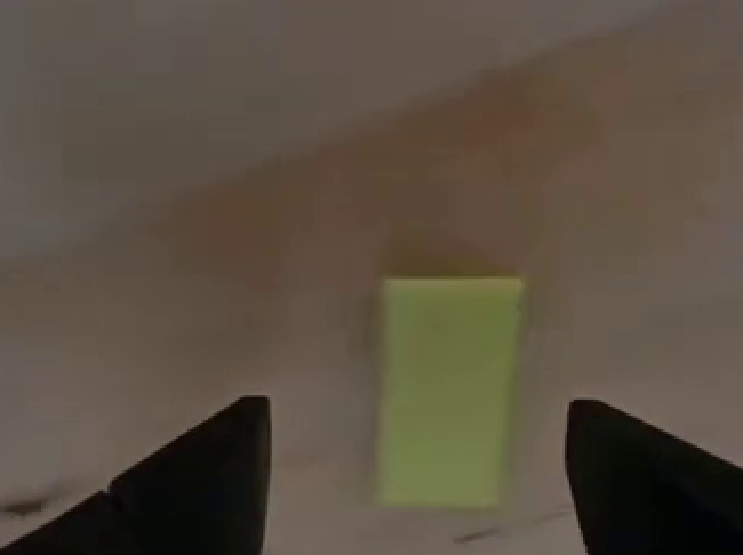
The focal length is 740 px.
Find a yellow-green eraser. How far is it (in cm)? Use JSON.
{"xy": [451, 387], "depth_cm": 12.2}
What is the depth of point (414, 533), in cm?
15.1
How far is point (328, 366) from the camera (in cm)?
12.9
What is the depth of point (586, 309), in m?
0.12
